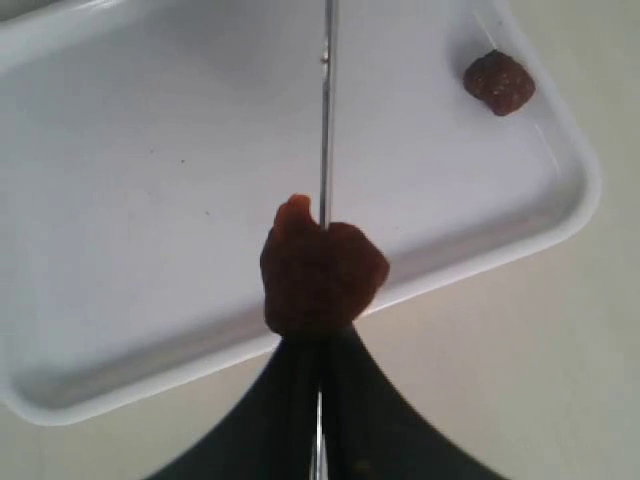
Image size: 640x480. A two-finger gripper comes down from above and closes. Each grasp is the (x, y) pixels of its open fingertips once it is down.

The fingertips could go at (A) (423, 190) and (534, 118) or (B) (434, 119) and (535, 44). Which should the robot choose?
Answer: B

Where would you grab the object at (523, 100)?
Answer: [[459, 120], [530, 61]]

